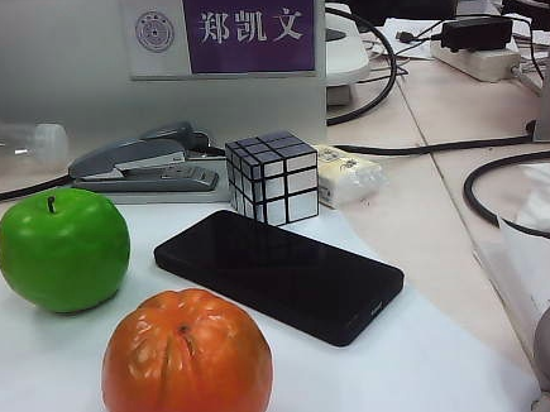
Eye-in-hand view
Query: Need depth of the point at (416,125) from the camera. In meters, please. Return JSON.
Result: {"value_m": 0.65}
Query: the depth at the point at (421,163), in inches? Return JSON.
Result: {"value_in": 22}
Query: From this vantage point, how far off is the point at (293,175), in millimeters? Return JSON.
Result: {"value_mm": 450}
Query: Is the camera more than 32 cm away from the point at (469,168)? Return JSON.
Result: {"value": true}
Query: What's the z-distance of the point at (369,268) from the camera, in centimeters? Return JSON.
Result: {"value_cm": 38}
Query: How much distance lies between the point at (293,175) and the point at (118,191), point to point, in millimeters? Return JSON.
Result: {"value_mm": 178}
